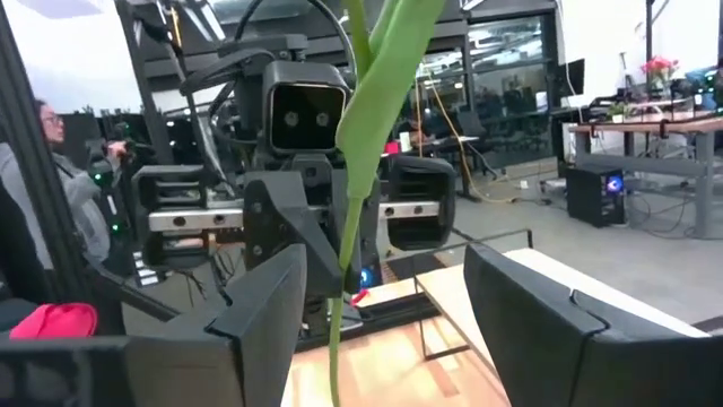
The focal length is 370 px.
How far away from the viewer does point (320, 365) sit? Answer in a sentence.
In camera coordinates, point (320, 365) has a depth of 0.619 meters.
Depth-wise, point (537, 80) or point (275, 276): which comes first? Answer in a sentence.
Of point (537, 80) and point (275, 276), the shallower in depth is point (275, 276).
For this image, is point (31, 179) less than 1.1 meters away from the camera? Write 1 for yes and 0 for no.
1
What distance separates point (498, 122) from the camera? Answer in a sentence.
Point (498, 122) appears at a camera distance of 4.697 meters.
